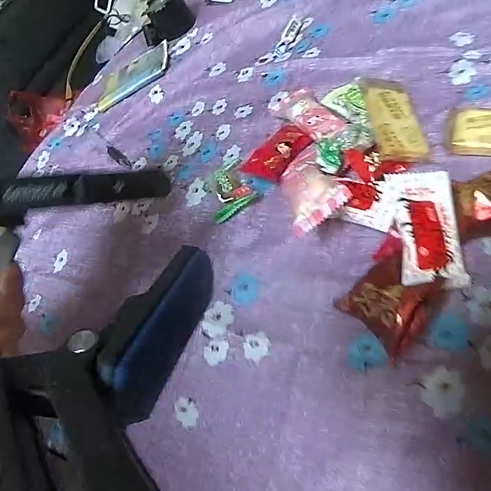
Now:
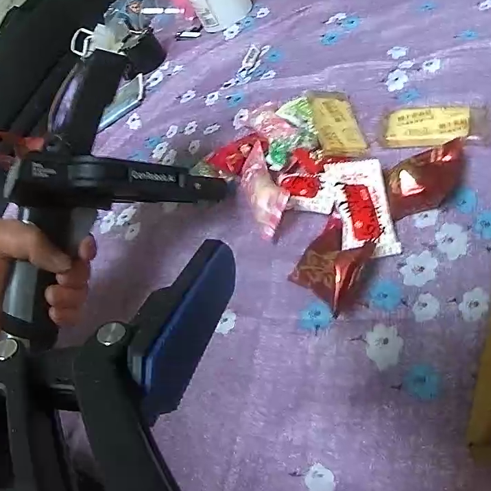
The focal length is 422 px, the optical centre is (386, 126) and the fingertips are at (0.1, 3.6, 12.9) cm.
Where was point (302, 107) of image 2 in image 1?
[353, 97]
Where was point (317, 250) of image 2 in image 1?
[376, 283]
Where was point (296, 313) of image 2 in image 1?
[342, 344]
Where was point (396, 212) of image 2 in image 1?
[465, 236]
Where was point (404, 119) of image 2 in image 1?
[474, 122]
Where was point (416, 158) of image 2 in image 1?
out of view
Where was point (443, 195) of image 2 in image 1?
out of view
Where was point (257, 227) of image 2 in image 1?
[295, 235]
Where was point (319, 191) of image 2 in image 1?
[375, 203]
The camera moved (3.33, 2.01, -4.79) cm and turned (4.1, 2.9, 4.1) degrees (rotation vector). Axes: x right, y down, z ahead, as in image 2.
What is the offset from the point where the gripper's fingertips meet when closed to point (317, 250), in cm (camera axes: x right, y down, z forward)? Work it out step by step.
In image 1: (376, 283)
Lens distortion: small
Without the rotation = (376, 283) rotated by (-4.1, -2.9, -4.1) degrees = (367, 320)
Disparity in y = 320 - 250 = 70 px
Pixels from centre = 320 - 126 = 194 px
Depth = (focal length * move down - pixels from centre * move ahead) / disparity = (422 * 2.01 - 194 * (-4.79)) / 70 = (848.22 - (-929.26)) / 70 = 1777.48 / 70 = 25.4 cm
Right of the camera ≈ -4.3 cm
Down from the camera ≈ 7.8 cm
Offset = (right, down, depth) - fingertips = (-4.3, 7.8, 25.4) - (0.1, 3.6, 12.9) = (-4.4, 4.2, 12.5) cm
Between the fingers? no
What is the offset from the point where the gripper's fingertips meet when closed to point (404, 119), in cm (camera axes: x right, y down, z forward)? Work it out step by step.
In image 1: (474, 122)
Lens distortion: small
Without the rotation = (474, 122) rotated by (-4.1, -2.9, -4.1) degrees = (453, 147)
Disparity in x = 453 - 404 = 49 px
Pixels from centre = 453 - 386 = 67 px
Depth = (focal length * move right - pixels from centre * move ahead) / disparity = (422 * 3.33 - 67 * (-4.79)) / 49 = (1405.26 - (-320.93)) / 49 = 1726.19 / 49 = 35.2 cm
Right of the camera = (x - centre x) * depth / focal length = (404 - 386) * 35.2 / 422 = 1.5 cm
Down from the camera = (y - centre y) * depth / focal length = (119 - 126) * 35.2 / 422 = -0.6 cm
Offset = (right, down, depth) - fingertips = (1.5, -0.6, 35.2) - (0.1, 3.6, 12.9) = (1.4, -4.2, 22.3) cm
Between the fingers? no
